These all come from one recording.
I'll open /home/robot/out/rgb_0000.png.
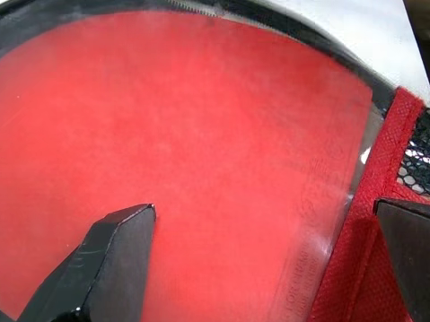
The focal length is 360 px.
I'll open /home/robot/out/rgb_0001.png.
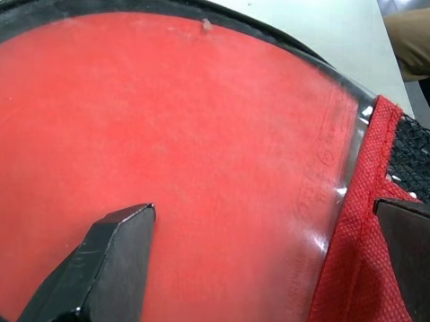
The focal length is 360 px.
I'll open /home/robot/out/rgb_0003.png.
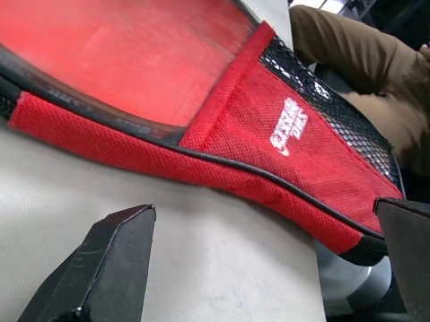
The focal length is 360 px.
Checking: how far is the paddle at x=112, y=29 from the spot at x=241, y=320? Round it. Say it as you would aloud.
six inches
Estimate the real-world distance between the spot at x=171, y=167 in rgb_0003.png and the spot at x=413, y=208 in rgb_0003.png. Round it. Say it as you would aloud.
three inches
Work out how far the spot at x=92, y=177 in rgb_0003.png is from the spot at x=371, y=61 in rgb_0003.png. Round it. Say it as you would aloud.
forty inches
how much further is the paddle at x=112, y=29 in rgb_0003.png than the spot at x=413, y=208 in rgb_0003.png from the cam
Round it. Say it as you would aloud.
three inches
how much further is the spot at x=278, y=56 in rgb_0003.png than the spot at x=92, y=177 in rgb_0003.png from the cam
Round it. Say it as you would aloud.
four inches
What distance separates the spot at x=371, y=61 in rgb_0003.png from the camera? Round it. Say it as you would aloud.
thirty-nine inches
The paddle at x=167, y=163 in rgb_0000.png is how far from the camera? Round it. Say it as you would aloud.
five inches
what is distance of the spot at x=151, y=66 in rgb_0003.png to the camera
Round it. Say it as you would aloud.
seven inches
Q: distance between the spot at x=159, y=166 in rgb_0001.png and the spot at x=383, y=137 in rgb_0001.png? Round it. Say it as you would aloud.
three inches
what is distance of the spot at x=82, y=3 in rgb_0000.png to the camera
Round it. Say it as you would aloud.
six inches
